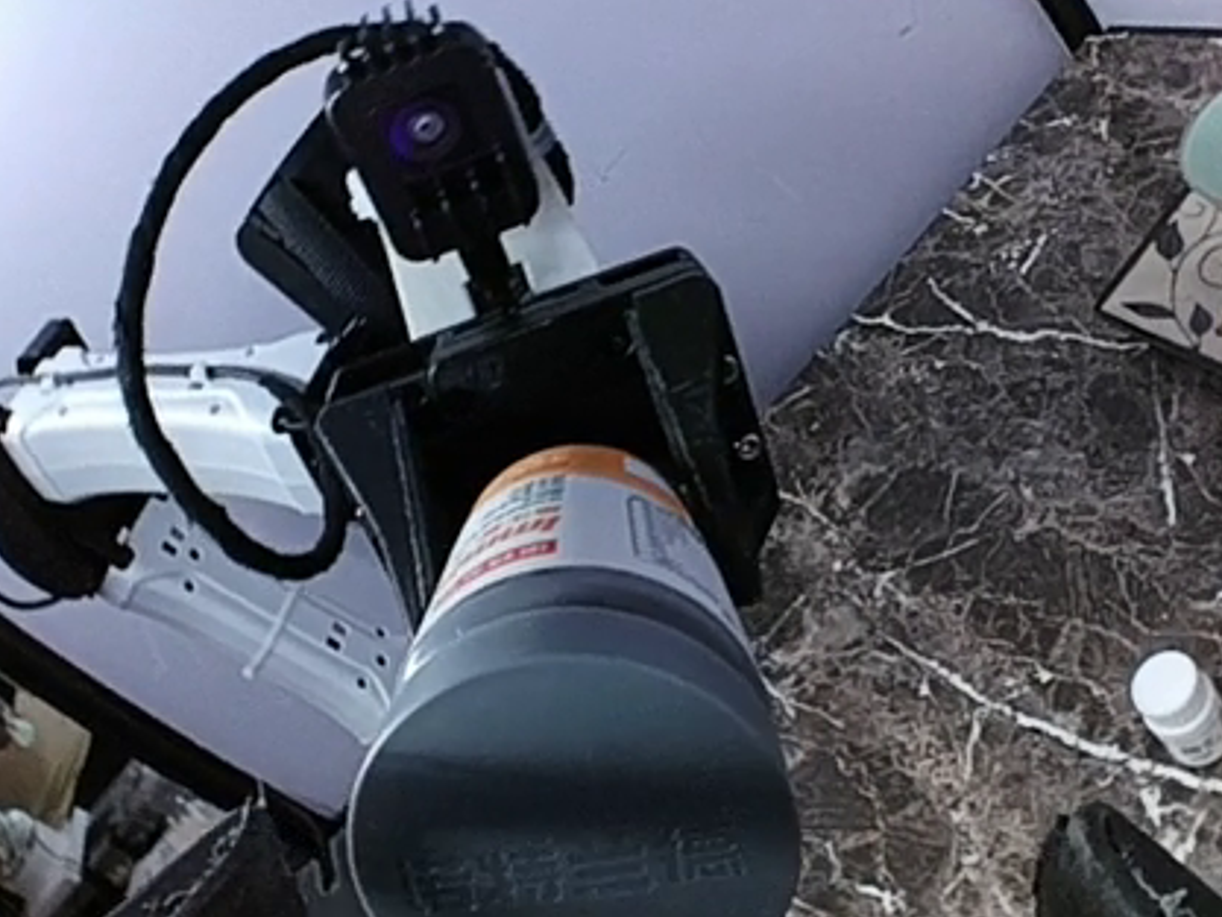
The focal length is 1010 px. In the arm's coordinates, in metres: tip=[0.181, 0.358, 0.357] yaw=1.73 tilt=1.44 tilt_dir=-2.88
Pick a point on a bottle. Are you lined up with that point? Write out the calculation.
Bottle: at (1179, 704)
Going straight down, the gripper lands at: (740, 906)
Error right in the picture ≈ 0.020 m
Error up in the picture ≈ 0.160 m
Picture right, in the arm's axes = (cos(yaw), sin(yaw)) = (cos(1.73), sin(1.73)) = (-0.159, 0.987)
Picture up, in the arm's axes = (-sin(yaw), cos(yaw)) = (-0.987, -0.159)
Move = error right × picture right + error up × picture up = 0.020 × (-0.159, 0.987) + 0.160 × (-0.987, -0.159) = (-0.161, -0.006) m
Target = tip + move = (0.181, 0.358) + (-0.161, -0.006) = (0.020, 0.352) m
Length of the move = √((-0.161)² + (-0.006)²) = 0.161 m
Lined up (within 0.02 m)? 0.161 ≥ 0.02, so no
